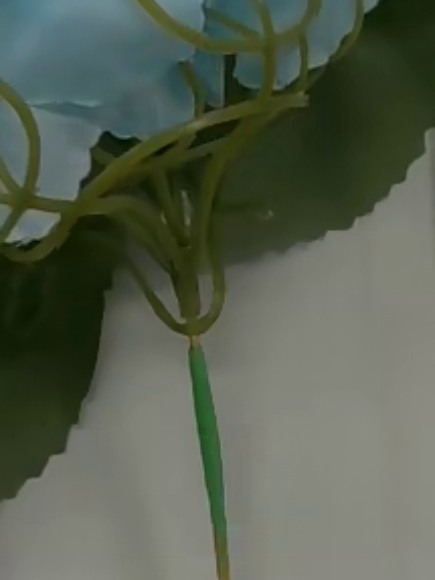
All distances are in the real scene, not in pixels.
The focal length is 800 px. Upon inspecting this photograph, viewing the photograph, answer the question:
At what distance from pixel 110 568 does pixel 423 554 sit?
0.079 metres

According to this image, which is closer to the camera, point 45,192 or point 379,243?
point 45,192

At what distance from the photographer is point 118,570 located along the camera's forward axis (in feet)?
0.581

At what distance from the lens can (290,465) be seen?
0.614ft

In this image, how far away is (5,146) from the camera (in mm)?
116

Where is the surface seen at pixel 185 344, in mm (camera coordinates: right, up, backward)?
(-7, -12, -179)

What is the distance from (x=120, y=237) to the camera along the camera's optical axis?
0.564 ft

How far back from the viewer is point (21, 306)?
6.42 inches

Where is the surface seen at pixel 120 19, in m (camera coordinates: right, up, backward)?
(-0.013, 0.037, -0.108)

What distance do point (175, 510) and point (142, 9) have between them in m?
0.115

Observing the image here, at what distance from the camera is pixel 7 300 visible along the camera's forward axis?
0.162 metres

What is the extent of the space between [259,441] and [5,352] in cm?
6.2

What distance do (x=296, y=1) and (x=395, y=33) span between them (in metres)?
0.060

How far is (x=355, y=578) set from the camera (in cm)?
19.3

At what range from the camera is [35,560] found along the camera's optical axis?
0.172 m

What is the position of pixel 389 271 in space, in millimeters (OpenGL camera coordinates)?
(41, 4, -192)

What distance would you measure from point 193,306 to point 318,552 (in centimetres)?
6.8

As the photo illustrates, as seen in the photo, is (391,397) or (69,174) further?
(391,397)

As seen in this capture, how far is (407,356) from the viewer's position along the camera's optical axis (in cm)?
19.4

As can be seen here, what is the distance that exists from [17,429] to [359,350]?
3.19 inches

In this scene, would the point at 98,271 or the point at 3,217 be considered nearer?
the point at 3,217
